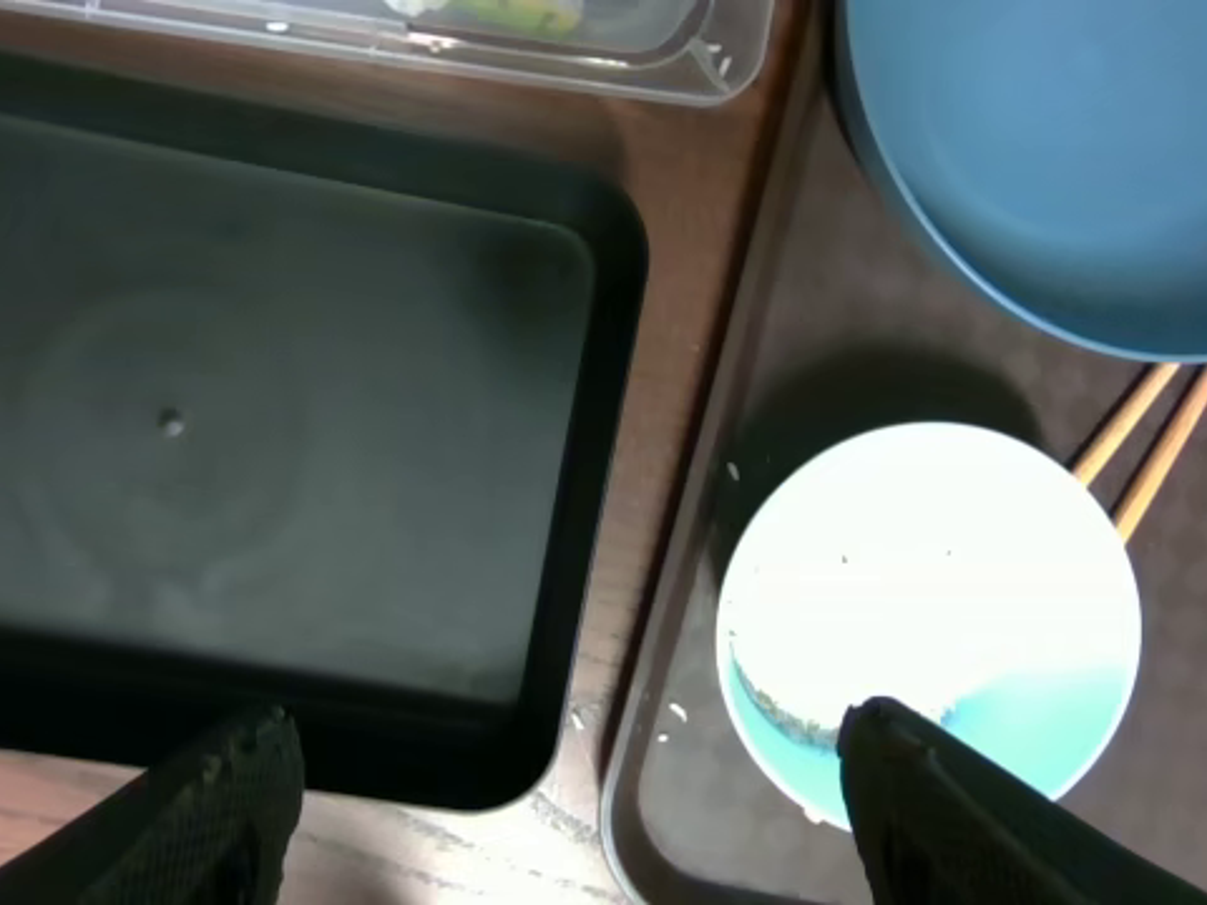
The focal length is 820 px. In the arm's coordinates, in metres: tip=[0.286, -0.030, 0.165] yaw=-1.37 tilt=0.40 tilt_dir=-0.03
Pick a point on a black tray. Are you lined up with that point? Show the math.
Black tray: pixel (192, 363)
Spot straight below the gripper: (509, 519)
Error right in the image ≈ -0.102 m
Error up in the image ≈ 0.050 m
Image right, in the arm's axes = (cos(yaw), sin(yaw)) = (cos(-1.37), sin(-1.37)) = (0.199, -0.980)
Image up, in the arm's axes = (-sin(yaw), cos(yaw)) = (0.980, 0.199)
Move = error right · image right + error up · image up = -0.102 · (0.199, -0.980) + 0.050 · (0.980, 0.199) = (0.029, 0.110) m
New position = tip + move = (0.286, -0.030) + (0.029, 0.110) = (0.315, 0.080) m
Length of the move = √(0.029² + 0.110²) = 0.114 m
Lined up (within 0.02 m)? 0.114 ≥ 0.02, so no
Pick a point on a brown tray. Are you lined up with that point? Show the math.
Brown tray: pixel (868, 348)
Spot straight below the gripper: (509, 519)
Error right in the image ≈ 0.120 m
Error up in the image ≈ 0.058 m
Image right, in the arm's axes = (cos(yaw), sin(yaw)) = (cos(-1.37), sin(-1.37)) = (0.199, -0.980)
Image up, in the arm's axes = (-sin(yaw), cos(yaw)) = (0.980, 0.199)
Move = error right · image right + error up · image up = 0.120 · (0.199, -0.980) + 0.058 · (0.980, 0.199) = (0.081, -0.106) m
New position = tip + move = (0.286, -0.030) + (0.081, -0.106) = (0.367, -0.136) m
Length of the move = √(0.081² + (-0.106)²) = 0.133 m
Lined up (within 0.02 m)? 0.133 ≥ 0.02, so no
